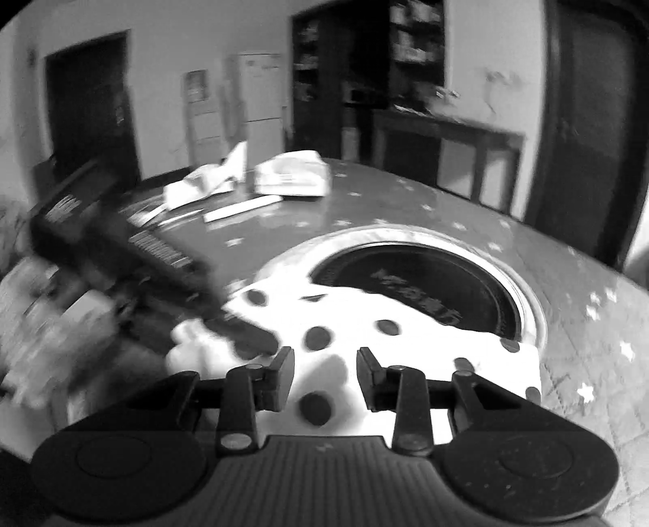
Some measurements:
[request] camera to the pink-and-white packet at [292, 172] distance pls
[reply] 48.3 cm or so.
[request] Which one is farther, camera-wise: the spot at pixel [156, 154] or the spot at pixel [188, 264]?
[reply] The spot at pixel [156, 154] lies farther out.
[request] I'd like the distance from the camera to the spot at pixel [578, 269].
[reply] About 33.6 cm.
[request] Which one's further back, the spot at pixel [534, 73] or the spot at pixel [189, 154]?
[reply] It's the spot at pixel [189, 154].
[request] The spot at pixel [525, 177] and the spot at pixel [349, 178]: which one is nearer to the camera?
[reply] It looks like the spot at pixel [349, 178] is nearer.
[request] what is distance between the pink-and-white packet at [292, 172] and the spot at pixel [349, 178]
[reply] It comes to 18.9 cm.
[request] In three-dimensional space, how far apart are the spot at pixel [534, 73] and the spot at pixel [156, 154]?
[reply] About 367.7 cm, straight-line.
